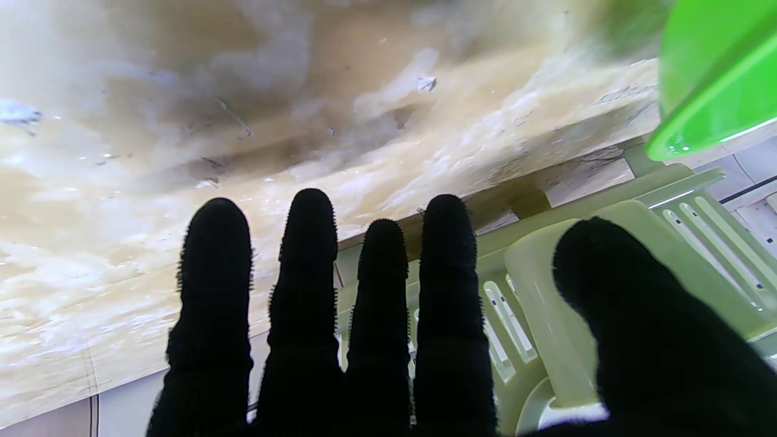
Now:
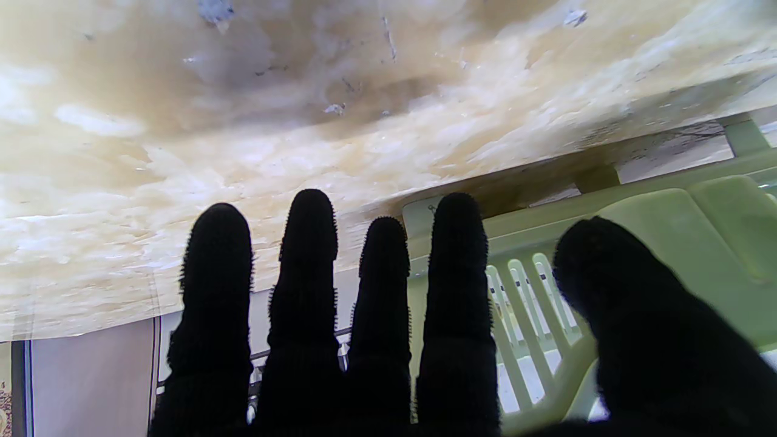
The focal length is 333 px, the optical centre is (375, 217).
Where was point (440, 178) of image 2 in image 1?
[360, 226]
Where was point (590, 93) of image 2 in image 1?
[477, 140]
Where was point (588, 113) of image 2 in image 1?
[484, 156]
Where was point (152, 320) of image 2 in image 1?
[88, 400]
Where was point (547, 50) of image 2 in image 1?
[413, 111]
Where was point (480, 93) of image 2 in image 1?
[363, 153]
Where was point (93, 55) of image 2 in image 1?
out of view
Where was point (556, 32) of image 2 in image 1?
[415, 96]
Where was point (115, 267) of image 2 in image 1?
[16, 358]
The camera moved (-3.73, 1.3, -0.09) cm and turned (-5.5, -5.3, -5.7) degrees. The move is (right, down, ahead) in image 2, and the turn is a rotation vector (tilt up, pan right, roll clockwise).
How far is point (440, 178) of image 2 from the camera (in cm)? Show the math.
Same point in image 1: (360, 226)
Lens distortion: small
Without the rotation = (360, 226) rotated by (5.5, 5.3, 5.7) degrees = (392, 194)
Disparity in x = 392 − 440 = -48 px
Pixels from centre = 392 − 375 = 17 px
Depth = (focal length × move right − pixels from centre × move ahead) / disparity = (333 × (-3.73) − 17 × (-0.09)) / (-48) = (-1242.09 − (-1.53)) / (-48) = -1240.56 / (-48) = 25.8 cm
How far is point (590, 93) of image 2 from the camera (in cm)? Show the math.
Same point in image 1: (477, 140)
Lens distortion: small
Without the rotation = (477, 140) rotated by (5.5, 5.3, 5.7) degrees = (524, 115)
Disparity in x = 524 − 590 = -66 px
Pixels from centre = 524 − 375 = 149 px
Depth = (focal length × move right − pixels from centre × move ahead) / disparity = (333 × (-3.73) − 149 × (-0.09)) / (-66) = (-1242.09 − (-13.41)) / (-66) = -1228.68 / (-66) = 18.6 cm
